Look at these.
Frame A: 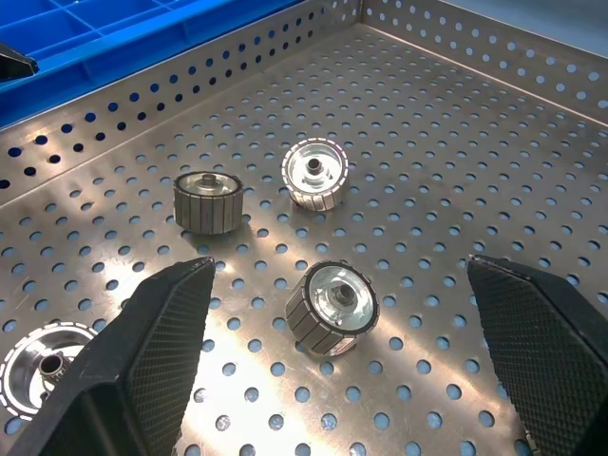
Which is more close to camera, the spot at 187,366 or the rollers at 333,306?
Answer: The spot at 187,366
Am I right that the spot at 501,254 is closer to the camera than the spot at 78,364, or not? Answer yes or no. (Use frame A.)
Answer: No
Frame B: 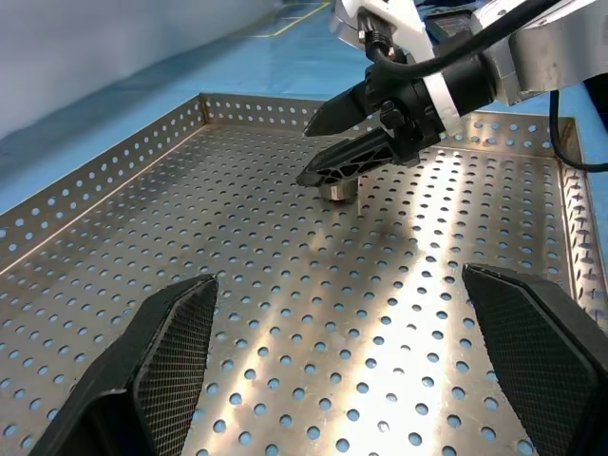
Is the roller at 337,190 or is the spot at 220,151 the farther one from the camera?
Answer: The spot at 220,151
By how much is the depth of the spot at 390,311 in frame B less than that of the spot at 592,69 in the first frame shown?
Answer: 7.0 cm
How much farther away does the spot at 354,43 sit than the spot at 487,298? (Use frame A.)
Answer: 30.5 cm
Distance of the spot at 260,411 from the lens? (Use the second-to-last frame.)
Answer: 17.2 cm
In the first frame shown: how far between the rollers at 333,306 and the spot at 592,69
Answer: 31.0 cm
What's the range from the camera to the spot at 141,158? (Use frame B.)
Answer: 39.3 cm
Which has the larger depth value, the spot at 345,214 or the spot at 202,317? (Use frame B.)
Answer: The spot at 345,214
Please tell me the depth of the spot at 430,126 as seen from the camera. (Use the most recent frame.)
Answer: 24.3 cm
